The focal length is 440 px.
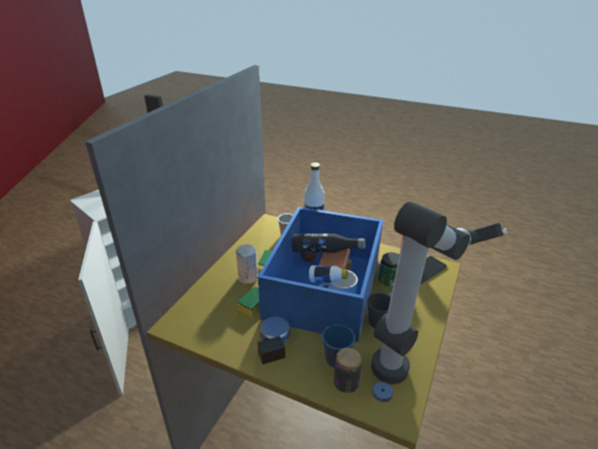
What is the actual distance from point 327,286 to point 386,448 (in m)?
0.835

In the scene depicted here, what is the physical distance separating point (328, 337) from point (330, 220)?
0.468 metres

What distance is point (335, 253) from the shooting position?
141.6 cm

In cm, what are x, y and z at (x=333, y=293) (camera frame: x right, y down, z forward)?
(9.2, 18.6, 118.5)

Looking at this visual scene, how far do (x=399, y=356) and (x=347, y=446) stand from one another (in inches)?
35.61

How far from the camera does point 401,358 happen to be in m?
1.123

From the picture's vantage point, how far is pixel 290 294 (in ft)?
4.047

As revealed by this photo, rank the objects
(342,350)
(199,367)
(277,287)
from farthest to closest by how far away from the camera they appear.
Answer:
(199,367) > (277,287) > (342,350)

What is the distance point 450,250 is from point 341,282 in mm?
422

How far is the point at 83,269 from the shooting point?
1.658m

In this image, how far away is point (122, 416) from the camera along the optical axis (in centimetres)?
190.5

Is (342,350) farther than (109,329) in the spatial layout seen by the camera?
No

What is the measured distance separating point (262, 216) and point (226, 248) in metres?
0.268

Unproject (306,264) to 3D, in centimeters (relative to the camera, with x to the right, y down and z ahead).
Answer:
(2.5, 14.2, 155.0)

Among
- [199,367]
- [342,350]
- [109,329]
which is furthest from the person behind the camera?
[109,329]

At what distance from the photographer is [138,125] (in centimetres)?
106.2

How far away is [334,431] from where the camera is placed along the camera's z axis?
1859mm

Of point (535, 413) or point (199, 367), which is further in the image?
point (535, 413)

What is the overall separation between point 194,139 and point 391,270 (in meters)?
0.736

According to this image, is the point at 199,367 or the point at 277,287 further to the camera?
the point at 199,367

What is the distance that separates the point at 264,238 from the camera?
1689 millimetres

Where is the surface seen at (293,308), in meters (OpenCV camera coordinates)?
(-0.015, 0.241, 1.259)

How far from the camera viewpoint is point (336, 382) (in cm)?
111.1
